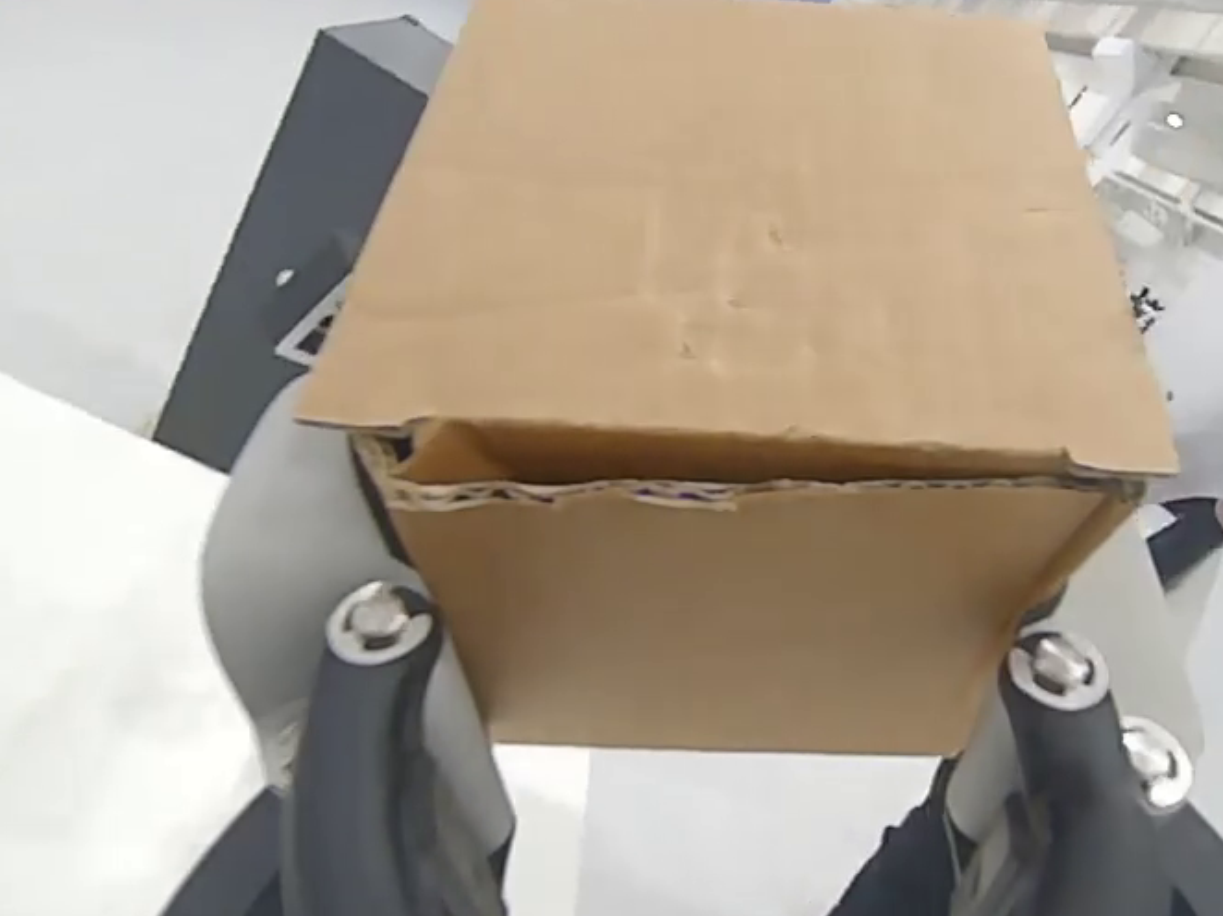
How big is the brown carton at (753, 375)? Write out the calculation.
Physical size ~ 7.8 cm
Edge pixels: (322, 356), (1158, 394)
Apparent size = sqrt((1158 - 322)**2 + (394 - 356)**2) = 837 px
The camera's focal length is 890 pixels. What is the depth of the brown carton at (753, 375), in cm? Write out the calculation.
Distance from the camera = focal length * physical size / apparent size = 890 * 7.8 / 837 = 8.3 cm
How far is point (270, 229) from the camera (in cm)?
118.2
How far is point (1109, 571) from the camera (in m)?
0.101
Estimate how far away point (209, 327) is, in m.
1.243
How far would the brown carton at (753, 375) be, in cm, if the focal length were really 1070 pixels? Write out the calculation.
Distance from the camera = focal length * physical size / apparent size = 1070 * 7.8 / 837 = 10.0 cm
